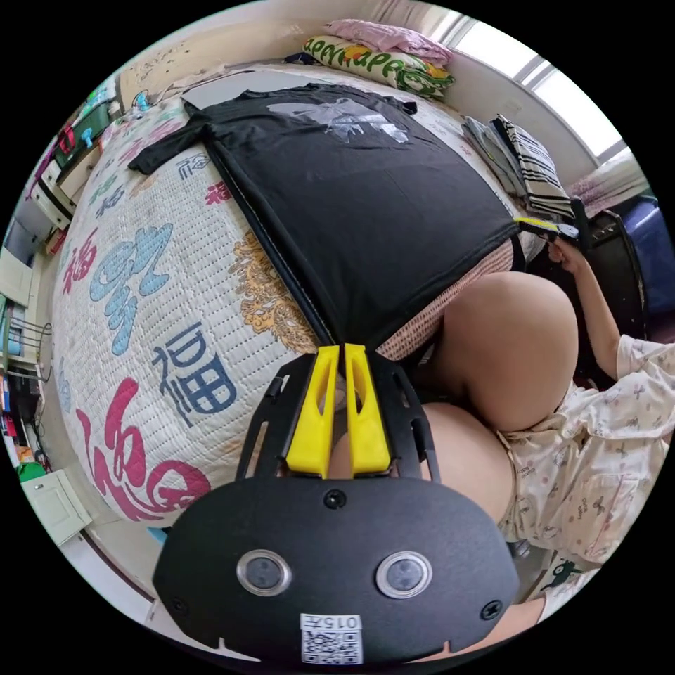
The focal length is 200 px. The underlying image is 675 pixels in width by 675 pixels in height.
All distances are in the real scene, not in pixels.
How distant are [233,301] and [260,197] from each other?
14.7cm

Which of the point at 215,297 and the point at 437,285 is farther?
the point at 437,285

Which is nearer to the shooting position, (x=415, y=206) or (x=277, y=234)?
(x=277, y=234)

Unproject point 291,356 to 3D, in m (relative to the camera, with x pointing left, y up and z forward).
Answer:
(0.052, -0.013, 0.201)

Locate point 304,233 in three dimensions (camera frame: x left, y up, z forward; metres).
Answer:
(0.044, 0.132, 0.212)

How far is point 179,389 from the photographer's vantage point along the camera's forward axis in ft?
0.55

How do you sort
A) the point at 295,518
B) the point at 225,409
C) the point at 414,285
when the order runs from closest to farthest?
the point at 295,518 → the point at 225,409 → the point at 414,285

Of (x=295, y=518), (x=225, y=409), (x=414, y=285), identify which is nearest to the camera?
(x=295, y=518)

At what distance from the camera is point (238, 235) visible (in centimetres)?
21.3

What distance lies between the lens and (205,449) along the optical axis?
167mm

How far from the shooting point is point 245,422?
183mm

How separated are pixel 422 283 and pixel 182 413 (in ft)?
1.07

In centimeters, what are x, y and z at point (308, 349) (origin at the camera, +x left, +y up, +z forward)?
(3.5, -0.7, 20.7)

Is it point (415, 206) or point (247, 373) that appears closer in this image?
point (247, 373)

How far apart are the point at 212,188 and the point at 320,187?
0.586ft

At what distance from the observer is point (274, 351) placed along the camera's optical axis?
0.20 metres

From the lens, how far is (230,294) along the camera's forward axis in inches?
7.84

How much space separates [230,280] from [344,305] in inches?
5.36

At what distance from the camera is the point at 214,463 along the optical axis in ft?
0.56

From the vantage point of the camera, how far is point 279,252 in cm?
20.9

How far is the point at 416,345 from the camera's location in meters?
0.27

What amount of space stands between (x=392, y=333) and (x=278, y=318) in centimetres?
13.0

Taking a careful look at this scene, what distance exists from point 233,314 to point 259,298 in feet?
0.11
